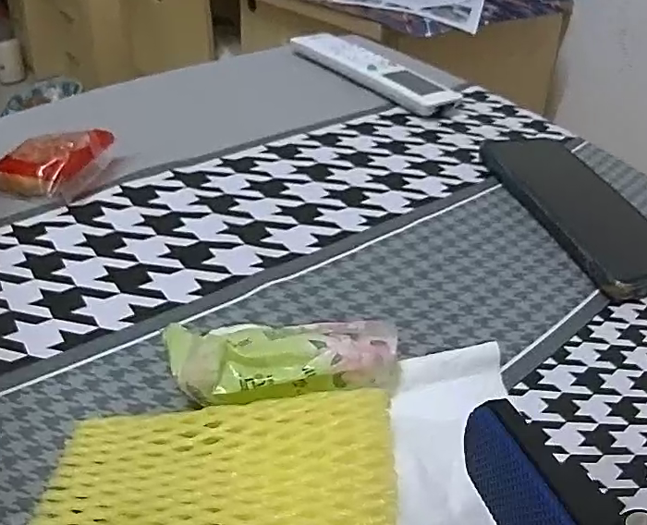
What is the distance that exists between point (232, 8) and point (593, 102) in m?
0.76

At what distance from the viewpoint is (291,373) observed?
0.19 m

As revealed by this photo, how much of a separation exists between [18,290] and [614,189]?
379mm

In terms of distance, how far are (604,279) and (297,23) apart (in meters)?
0.68

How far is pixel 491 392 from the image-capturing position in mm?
226

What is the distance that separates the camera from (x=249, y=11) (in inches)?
35.95

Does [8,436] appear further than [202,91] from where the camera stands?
No

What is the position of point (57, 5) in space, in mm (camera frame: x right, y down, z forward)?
(-910, -913, 1698)

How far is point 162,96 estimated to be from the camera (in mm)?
452

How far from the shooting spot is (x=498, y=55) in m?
0.88

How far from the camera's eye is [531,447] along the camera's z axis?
95 millimetres

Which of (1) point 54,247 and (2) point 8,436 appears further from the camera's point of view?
(1) point 54,247

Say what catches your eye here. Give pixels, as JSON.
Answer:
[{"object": "yellow foam mesh sleeve", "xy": [224, 497]}]

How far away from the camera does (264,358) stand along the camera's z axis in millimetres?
192

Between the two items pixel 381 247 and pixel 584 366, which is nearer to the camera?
pixel 584 366

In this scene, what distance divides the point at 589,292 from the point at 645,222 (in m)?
0.09

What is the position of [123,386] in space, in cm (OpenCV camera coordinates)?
(-8.2, 5.3, 22.3)

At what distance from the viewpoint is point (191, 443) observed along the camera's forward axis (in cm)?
17.9
